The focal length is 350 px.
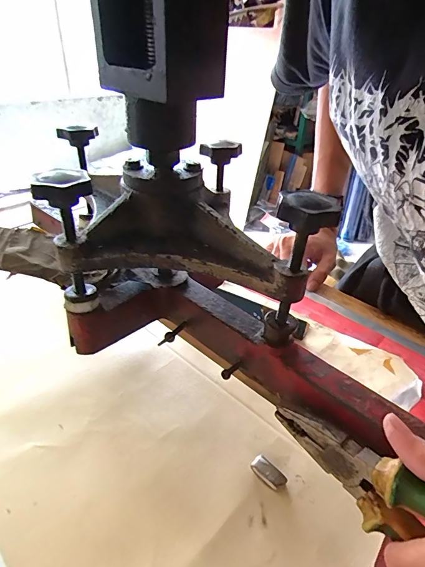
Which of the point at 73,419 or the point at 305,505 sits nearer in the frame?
the point at 305,505

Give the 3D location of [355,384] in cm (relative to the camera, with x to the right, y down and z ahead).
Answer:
(9.2, 6.5, 22.8)

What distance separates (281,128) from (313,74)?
7.823ft

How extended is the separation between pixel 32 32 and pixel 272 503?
0.340m

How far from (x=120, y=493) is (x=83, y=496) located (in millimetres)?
27

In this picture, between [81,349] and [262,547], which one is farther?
[81,349]

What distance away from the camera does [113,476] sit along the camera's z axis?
10.55 inches

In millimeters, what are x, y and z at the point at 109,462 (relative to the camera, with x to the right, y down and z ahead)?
(-80, 140, 277)

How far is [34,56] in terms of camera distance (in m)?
0.216

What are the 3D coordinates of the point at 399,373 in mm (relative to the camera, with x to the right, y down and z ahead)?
(184, 89, 349)

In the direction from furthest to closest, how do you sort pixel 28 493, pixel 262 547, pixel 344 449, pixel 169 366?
1. pixel 169 366
2. pixel 28 493
3. pixel 262 547
4. pixel 344 449

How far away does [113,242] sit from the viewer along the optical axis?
0.247 metres

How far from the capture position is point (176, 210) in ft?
0.837

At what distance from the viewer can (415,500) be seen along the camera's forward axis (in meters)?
0.171

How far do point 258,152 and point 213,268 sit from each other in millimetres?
2217

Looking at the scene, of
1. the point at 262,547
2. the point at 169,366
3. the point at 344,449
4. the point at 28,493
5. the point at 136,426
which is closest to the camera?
the point at 344,449

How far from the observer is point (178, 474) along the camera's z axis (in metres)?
0.268

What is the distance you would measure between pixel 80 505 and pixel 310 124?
285.9cm

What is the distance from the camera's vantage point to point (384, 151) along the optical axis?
0.739 feet

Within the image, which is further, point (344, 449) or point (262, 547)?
point (262, 547)

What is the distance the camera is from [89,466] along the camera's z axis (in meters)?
0.275

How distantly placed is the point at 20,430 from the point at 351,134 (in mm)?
347

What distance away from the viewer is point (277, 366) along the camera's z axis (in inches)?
9.54
